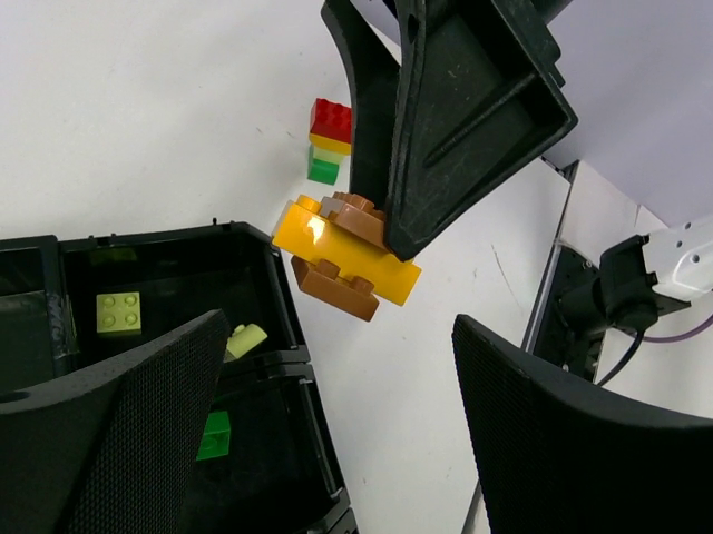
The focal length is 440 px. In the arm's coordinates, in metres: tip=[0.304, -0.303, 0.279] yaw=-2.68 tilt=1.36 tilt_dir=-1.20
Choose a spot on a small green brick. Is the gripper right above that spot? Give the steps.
Small green brick: at (216, 434)
Spot straight below the gripper: (235, 416)
Gap right in the picture: about -0.015 m
Gap up in the picture: about -0.017 m
Picture right, in the arm's axes = (cos(yaw), sin(yaw)) = (cos(-2.68), sin(-2.68)) = (-0.895, -0.445)
Picture up, in the arm's axes = (-sin(yaw), cos(yaw)) = (0.445, -0.895)
Move = gap right * picture right + gap up * picture up = -0.015 * (-0.895, -0.445) + (-0.017) * (0.445, -0.895) = (0.006, 0.022) m
Target = tip + move = (0.304, -0.303) + (0.006, 0.022) = (0.310, -0.281) m
Distance to move = sqrt(0.006^2 + 0.022^2) = 0.023 m
Lined up (within 0.02 m)? 0.023 >= 0.02, so no
